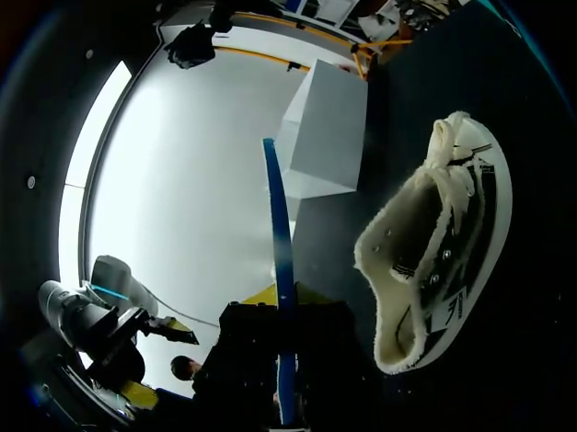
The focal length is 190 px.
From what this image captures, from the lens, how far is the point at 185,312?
1.407 meters

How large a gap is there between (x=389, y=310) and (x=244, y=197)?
1448mm

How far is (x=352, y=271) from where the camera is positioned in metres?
0.316

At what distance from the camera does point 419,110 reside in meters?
0.214

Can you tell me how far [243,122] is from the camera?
148.3 centimetres

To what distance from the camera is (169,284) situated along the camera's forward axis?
1.382 m

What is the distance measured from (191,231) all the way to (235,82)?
138.9 centimetres

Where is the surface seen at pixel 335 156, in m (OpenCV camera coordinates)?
(0.089, -0.113, 0.352)

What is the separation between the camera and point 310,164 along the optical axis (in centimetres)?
34.1

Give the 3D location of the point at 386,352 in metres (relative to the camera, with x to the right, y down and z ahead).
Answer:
(0.103, 0.144, 0.149)

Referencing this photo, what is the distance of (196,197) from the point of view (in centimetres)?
143.2

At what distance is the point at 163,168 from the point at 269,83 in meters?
1.217

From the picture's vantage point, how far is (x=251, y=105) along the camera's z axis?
148.7 centimetres

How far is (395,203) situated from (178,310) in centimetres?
185.6

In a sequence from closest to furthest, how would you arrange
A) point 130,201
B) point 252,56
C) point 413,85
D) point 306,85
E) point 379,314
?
point 379,314 < point 413,85 < point 306,85 < point 130,201 < point 252,56

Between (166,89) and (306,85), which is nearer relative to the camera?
(306,85)

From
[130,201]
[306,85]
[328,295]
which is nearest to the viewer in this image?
[328,295]

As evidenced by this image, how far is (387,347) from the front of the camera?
153mm

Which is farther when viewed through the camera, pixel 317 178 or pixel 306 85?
pixel 306 85

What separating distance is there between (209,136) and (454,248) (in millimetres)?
1688

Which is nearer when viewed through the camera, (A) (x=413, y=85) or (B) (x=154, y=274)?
(A) (x=413, y=85)

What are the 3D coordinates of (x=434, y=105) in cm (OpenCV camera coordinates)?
(20.5, -15.6, 18.1)

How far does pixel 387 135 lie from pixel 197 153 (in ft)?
4.935
